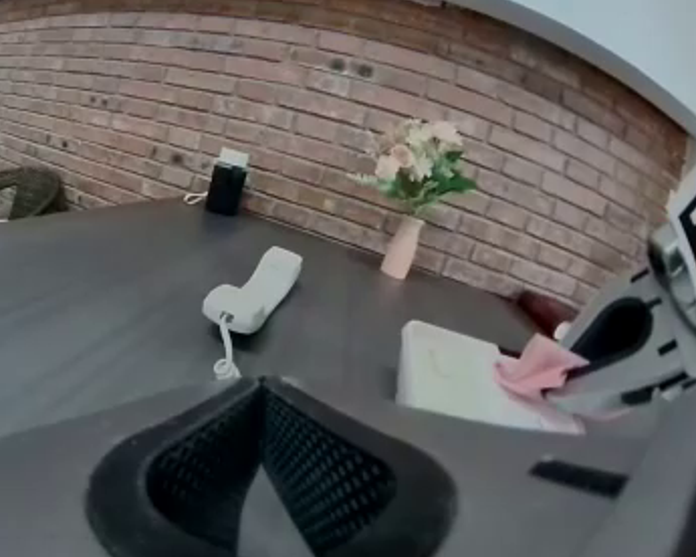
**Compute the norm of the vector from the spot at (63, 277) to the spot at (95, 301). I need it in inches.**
2.1 in or so.

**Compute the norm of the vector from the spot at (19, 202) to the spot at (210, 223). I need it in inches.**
36.0 in or so.

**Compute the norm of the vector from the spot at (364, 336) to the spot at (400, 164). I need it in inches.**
12.2 in or so.

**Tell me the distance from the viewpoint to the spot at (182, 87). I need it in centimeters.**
66.3 cm, roughly.

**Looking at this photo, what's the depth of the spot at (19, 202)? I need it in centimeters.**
Close to 66.2 cm.

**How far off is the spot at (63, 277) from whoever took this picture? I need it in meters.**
It's roughly 0.216 m from the lens.

